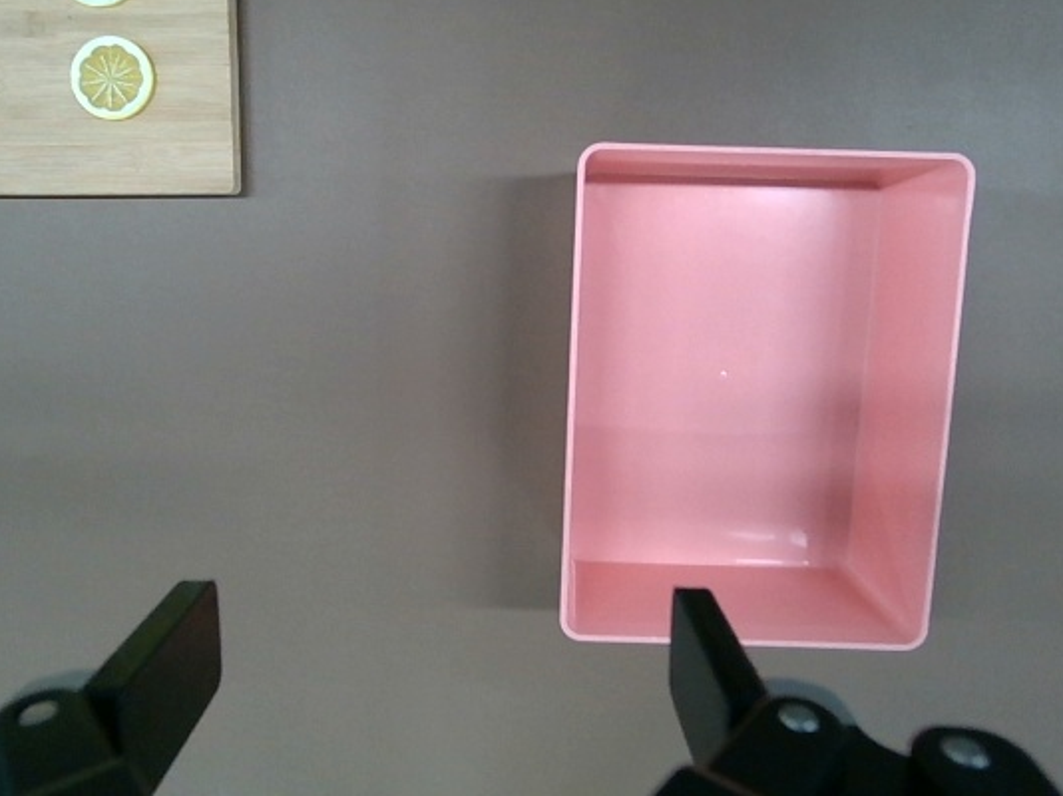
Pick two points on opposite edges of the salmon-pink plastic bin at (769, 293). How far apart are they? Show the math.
Real size ≈ 25.3 cm
Opposite edges: (571, 389), (951, 403)
Size in the image = √((951 - 571)² + (403 - 389)²) = 380 px
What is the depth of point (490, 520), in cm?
60.0
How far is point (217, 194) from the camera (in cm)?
56.5
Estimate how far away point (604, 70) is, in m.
0.556
